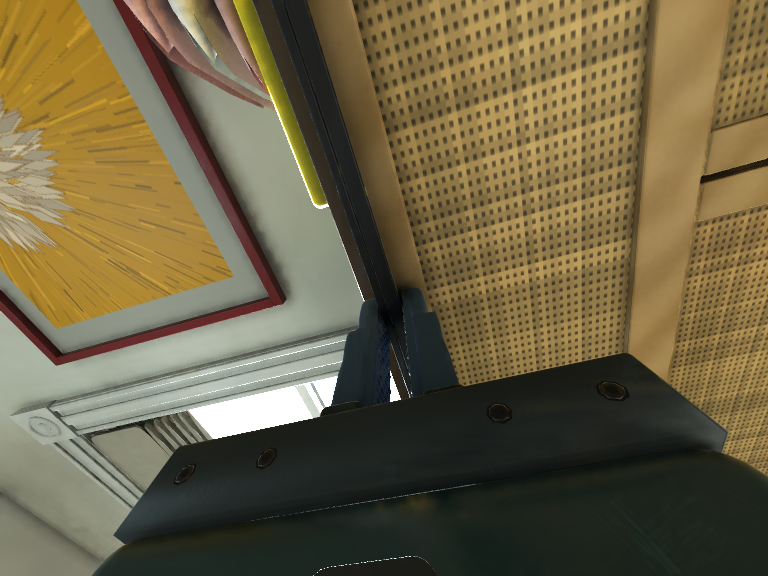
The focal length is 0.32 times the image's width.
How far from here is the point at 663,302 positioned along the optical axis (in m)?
0.152

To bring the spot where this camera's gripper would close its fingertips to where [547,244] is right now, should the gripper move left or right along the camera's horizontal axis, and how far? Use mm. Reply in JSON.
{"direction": "right", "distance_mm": 79}

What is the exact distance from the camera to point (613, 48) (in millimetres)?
109

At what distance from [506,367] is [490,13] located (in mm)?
176

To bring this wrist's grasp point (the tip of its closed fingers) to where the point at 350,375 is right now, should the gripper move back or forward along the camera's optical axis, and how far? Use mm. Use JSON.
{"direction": "back", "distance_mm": 56}

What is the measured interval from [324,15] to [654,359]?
0.811ft

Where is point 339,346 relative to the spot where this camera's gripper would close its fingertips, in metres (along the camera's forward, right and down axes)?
(0.596, -0.127, 0.148)

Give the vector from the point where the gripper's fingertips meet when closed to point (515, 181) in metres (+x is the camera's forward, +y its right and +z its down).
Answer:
(-0.022, 0.056, -0.062)

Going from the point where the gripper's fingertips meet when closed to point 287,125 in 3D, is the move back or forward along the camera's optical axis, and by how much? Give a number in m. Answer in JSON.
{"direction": "forward", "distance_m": 0.035}

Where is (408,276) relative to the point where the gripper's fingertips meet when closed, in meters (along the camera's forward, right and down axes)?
(-0.004, 0.007, -0.018)

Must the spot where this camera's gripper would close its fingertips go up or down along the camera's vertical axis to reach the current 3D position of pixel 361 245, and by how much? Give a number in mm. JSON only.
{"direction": "up", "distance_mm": 30}

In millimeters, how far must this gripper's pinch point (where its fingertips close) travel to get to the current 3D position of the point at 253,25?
189

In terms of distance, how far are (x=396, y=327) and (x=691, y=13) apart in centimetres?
16.6

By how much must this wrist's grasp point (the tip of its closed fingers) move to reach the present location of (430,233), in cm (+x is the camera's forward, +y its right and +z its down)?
(-1.1, 1.8, -4.0)

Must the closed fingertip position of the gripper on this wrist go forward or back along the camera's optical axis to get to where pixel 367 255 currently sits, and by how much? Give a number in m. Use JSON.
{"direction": "back", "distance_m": 0.031}

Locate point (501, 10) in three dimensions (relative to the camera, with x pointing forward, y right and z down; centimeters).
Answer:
(10.5, 4.5, -10.6)

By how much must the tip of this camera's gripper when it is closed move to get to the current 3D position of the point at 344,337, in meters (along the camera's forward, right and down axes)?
(0.574, -0.110, 0.119)

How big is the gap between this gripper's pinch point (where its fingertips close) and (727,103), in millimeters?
226

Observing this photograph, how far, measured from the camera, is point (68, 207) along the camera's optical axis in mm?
610

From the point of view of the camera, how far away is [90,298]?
0.706 meters
